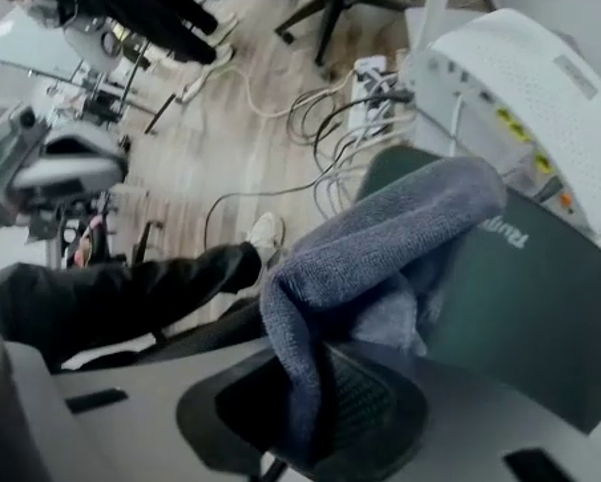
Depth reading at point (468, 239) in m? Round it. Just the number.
0.08
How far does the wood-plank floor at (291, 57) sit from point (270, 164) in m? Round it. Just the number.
0.54
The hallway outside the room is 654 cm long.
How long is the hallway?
654 cm
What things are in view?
Grey towel, white router, cables, power strip, dark green box, wood floor, person's legs
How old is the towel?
The photo can't show how old the towel is.
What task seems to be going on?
A gripper seems to be handling a grey towel.
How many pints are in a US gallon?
There are 8 US pints in a US gallon.
